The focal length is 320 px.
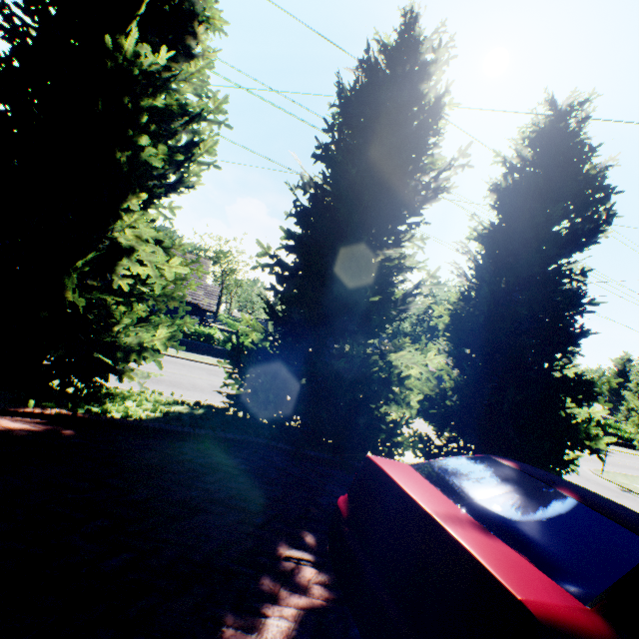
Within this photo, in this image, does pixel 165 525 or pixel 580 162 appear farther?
pixel 580 162

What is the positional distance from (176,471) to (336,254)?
4822 millimetres

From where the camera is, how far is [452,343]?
1006 centimetres

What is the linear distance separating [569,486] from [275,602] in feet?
7.77

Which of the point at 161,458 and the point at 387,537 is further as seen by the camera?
the point at 161,458

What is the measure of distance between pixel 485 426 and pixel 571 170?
7.54 meters

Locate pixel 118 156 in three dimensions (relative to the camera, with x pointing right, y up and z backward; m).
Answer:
(-3.00, 2.43, -4.76)

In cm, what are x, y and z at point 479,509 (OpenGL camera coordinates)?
(106, -125, -211)

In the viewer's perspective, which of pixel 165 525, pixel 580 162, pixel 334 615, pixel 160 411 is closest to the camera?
pixel 334 615

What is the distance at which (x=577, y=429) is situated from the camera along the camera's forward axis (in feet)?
25.3

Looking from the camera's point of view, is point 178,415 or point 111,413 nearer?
point 111,413

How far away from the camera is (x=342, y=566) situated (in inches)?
87.7

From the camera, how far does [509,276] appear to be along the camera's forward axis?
844 centimetres

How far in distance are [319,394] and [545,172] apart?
959cm

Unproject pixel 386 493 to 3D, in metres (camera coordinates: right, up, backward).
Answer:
(0.48, -1.24, -2.27)

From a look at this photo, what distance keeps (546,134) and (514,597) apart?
1237 cm

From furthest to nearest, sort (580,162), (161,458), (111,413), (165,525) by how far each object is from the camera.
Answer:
(580,162) → (111,413) → (161,458) → (165,525)

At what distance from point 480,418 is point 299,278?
617cm

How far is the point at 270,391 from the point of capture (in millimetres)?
5793

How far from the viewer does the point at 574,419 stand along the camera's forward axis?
29.0 ft

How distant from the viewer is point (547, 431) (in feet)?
25.2

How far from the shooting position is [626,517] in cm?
211

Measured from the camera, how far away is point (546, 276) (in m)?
8.38
